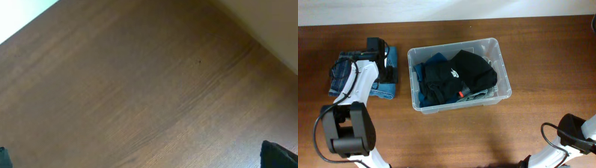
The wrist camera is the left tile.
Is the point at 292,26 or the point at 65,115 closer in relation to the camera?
the point at 292,26

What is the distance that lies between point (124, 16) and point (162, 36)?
10.7 centimetres

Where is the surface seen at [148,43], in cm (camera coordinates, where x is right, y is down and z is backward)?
(-0.2, -9.4, -56.8)

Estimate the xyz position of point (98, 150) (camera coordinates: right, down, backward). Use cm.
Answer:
(-10.5, 13.7, -50.3)

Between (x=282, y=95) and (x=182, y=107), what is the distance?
0.692ft

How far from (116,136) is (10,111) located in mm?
250

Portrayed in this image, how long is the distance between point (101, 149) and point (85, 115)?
8.1 cm

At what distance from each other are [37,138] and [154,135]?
0.828ft

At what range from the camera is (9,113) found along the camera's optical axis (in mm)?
523

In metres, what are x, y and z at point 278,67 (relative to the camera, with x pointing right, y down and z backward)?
(0.280, -0.038, -0.554)

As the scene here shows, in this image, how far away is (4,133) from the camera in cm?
51.2

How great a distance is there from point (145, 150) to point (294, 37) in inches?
14.34

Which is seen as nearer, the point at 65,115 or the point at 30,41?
the point at 65,115

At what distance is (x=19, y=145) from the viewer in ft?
1.658

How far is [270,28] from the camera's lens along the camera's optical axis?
0.523 metres

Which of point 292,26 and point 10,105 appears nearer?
point 292,26

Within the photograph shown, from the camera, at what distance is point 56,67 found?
21.74 inches

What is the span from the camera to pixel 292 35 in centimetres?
48.8

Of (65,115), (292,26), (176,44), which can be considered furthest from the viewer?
(176,44)

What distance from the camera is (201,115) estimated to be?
52.3 centimetres

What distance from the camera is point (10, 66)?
55.4cm

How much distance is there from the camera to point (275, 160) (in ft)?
0.293

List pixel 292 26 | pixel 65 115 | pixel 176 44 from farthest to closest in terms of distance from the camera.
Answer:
pixel 176 44, pixel 65 115, pixel 292 26
